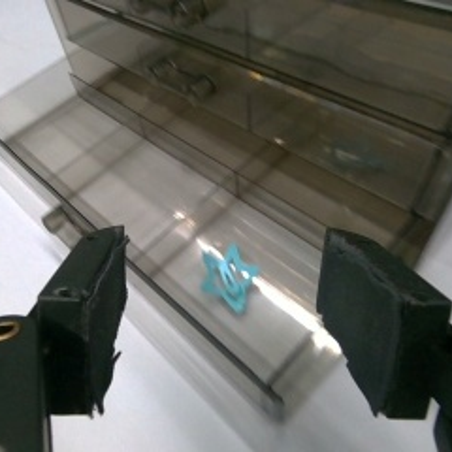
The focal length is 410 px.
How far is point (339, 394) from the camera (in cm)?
14.2
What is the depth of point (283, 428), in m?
0.138
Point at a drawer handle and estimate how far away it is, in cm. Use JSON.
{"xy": [189, 83], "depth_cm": 17.7}
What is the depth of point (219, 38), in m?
0.154
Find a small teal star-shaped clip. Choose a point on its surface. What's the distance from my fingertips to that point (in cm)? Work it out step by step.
Where the fingertips would meet: at (214, 249), depth ≈ 11.2 cm
Small teal star-shaped clip: at (230, 274), depth ≈ 17.5 cm
Forward = object depth - fingertip depth = 17.5 - 11.2 = 6.3 cm
Right of the fingertips ≈ 1.2 cm
Down from the fingertips ≈ 1.4 cm
Straight-line distance = sqrt(forward^2 + right^2 + down^2) = sqrt(6.3^2 + 1.2^2 + 1.4^2) = 6.6 cm
